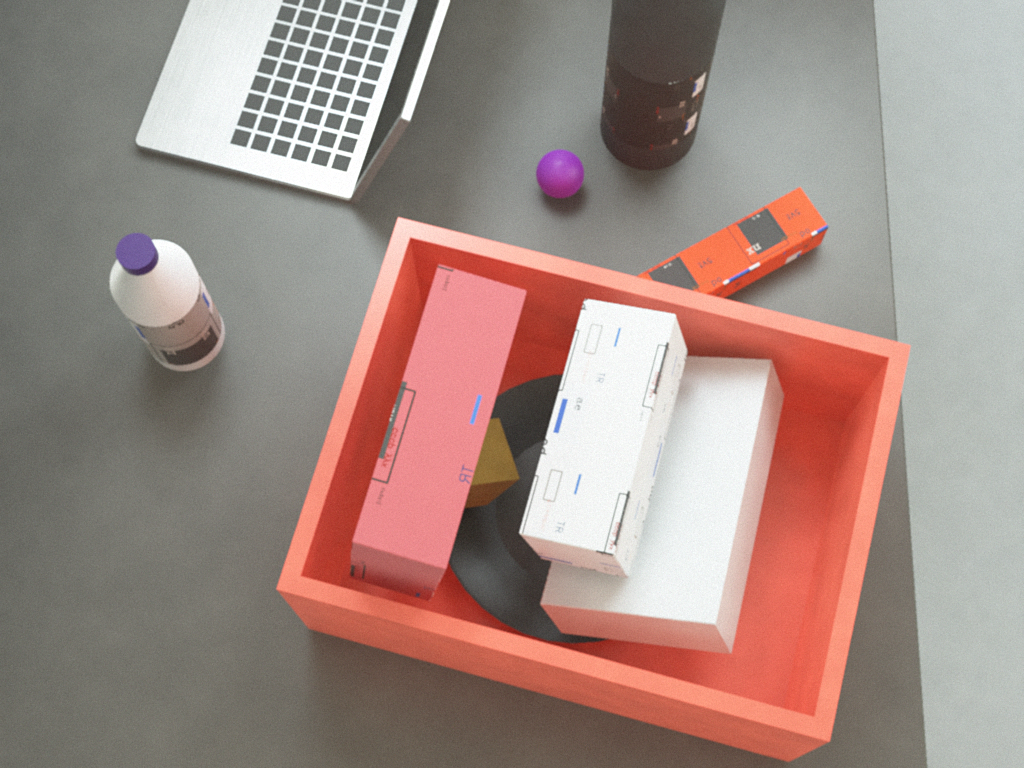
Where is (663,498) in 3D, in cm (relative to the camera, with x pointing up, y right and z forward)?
(-8.6, 11.4, 114.4)

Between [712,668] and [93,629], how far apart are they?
19.89 inches

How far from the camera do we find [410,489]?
101.2 cm

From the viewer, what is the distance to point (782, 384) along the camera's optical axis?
124.3 cm

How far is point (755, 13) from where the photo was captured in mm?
1420

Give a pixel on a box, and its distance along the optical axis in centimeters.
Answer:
(435, 434), 102.4 centimeters

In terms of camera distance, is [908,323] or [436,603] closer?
[436,603]

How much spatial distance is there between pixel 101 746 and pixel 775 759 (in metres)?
0.537

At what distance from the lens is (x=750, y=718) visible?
1048mm

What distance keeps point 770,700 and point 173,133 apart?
2.362ft

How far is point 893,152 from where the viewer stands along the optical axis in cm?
232.7

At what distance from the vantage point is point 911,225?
2.288 meters

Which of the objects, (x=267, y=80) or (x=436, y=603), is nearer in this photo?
(x=436, y=603)

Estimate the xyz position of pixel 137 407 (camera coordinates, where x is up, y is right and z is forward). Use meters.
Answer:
(-0.020, -0.321, 1.302)

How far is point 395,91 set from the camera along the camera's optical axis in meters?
1.288

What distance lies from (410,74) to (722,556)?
455 millimetres

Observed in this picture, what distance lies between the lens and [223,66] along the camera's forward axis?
139.3cm

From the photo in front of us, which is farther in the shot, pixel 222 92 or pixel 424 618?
pixel 222 92
